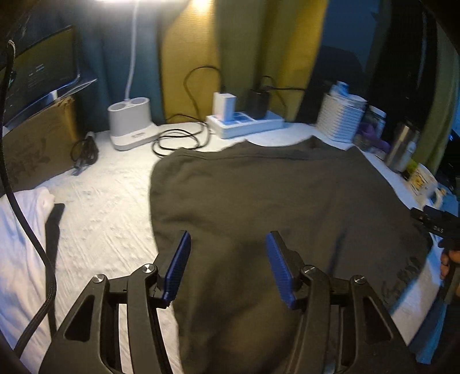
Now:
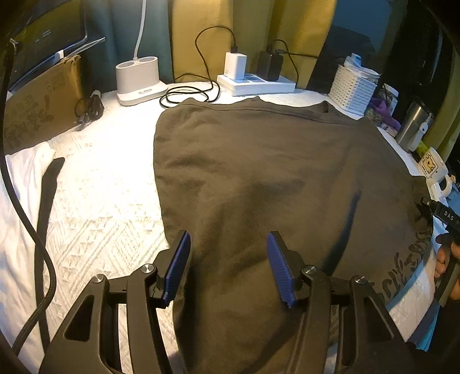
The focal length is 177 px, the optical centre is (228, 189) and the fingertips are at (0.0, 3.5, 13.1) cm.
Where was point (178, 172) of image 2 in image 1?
[173, 227]
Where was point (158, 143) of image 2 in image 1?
[154, 198]
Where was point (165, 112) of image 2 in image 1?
[158, 165]
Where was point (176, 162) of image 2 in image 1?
[172, 219]
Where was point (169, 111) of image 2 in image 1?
[161, 164]
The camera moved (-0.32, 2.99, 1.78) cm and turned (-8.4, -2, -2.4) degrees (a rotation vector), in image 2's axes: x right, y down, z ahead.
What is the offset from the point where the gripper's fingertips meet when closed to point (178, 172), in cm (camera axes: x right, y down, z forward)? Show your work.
Same point in image 1: (173, 227)
Lens distortion: too large to triangulate
Depth ≈ 16.8 cm
Right of the camera ≈ -4.9 cm
Down from the camera ≈ -1.7 cm
Offset = (right, down, depth) − fingertips = (-4.9, -1.7, 16.8) − (0.0, 3.5, 13.1) = (-4.9, -5.2, 3.7) cm
Between the fingers? no
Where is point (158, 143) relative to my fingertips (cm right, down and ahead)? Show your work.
Same point in image 1: (154, 198)
Lens distortion: too large to triangulate
Depth ≈ 19.4 cm
Right of the camera ≈ -8.3 cm
Down from the camera ≈ -5.5 cm
Offset = (right, down, depth) − fingertips = (-8.3, -5.5, 19.4) − (0.0, 3.5, 13.1) = (-8.3, -9.0, 6.3) cm
Between the fingers? no
